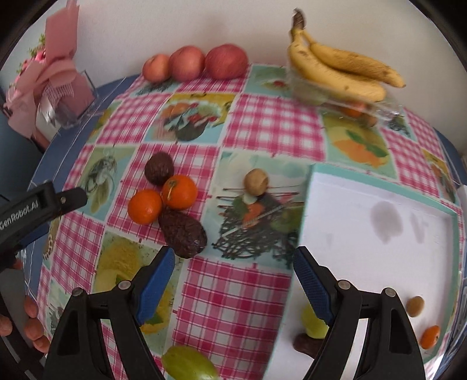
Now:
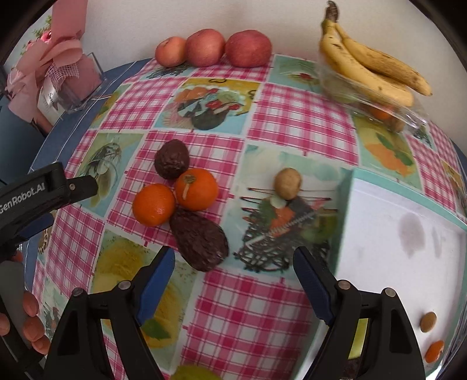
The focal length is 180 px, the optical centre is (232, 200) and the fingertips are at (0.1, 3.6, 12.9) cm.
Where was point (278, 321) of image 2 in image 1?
[254, 303]
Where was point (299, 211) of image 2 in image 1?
[268, 205]
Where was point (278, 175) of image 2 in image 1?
[247, 175]
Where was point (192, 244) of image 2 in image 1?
[175, 235]
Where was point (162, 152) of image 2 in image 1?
[151, 162]
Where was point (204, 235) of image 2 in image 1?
[185, 227]
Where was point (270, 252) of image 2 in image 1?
[243, 241]
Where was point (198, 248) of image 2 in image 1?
[179, 238]
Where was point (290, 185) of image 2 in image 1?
[257, 183]
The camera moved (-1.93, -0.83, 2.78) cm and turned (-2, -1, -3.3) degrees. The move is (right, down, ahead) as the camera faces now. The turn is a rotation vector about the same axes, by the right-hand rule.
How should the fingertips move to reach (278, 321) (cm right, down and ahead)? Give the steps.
Match in image 1: (254, 303)
Lens distortion: too large to triangulate
Estimated depth ≈ 11.7 cm
Right of the camera ≈ 3.7 cm
Down from the camera ≈ 9.6 cm
From the fingertips = (right, down, depth) - fingertips = (3.7, 9.6, 11.7) - (0.1, 3.6, 12.9) = (3.6, 6.0, -1.2) cm
Would the fingertips close on that exact spot? no
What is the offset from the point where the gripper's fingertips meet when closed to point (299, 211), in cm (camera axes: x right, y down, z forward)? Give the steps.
Match in image 1: (268, 205)
Lens distortion: too large to triangulate
Estimated depth ≈ 14.8 cm
Right of the camera ≈ 5.8 cm
Down from the camera ≈ 0.9 cm
From the fingertips = (right, down, depth) - fingertips = (5.8, 0.9, 14.8) - (0.1, 3.6, 12.9) = (5.7, -2.7, 1.9) cm
Would the fingertips close on that exact spot? no
